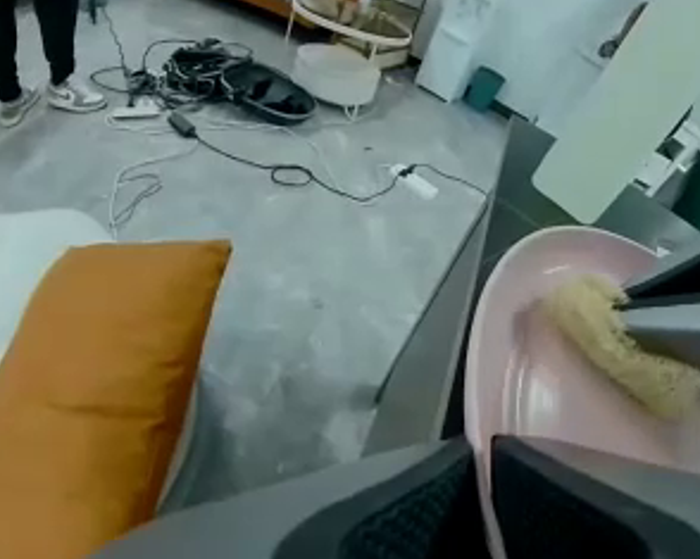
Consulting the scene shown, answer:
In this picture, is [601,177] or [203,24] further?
[203,24]

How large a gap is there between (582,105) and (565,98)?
2.110 meters

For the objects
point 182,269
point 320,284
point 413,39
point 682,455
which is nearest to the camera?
point 682,455

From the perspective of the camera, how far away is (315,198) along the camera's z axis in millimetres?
1328

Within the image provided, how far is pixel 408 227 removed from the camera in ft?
4.467

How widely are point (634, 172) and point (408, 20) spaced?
2712 millimetres

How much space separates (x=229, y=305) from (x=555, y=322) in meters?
0.963

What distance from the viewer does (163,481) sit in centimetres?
41.7

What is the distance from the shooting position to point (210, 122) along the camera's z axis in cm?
143.0

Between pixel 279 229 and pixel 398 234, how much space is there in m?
0.424

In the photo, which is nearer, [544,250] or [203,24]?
[544,250]

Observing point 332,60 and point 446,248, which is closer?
point 446,248

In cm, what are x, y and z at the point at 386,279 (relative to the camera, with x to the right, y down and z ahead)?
(11.8, 0.0, 118.8)

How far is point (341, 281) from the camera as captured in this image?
1142 mm

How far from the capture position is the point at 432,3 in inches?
85.10

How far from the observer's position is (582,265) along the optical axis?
158 mm

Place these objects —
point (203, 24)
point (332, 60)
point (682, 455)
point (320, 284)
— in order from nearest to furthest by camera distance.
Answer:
1. point (682, 455)
2. point (320, 284)
3. point (332, 60)
4. point (203, 24)

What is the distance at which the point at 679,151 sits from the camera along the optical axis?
1.608 metres

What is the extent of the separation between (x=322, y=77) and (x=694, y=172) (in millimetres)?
2550

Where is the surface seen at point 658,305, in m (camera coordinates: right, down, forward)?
(0.137, 0.014, 0.122)

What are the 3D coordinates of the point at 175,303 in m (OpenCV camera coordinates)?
(-0.246, 0.033, 0.515)

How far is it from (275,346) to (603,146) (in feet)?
2.955

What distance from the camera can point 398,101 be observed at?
2.039 metres
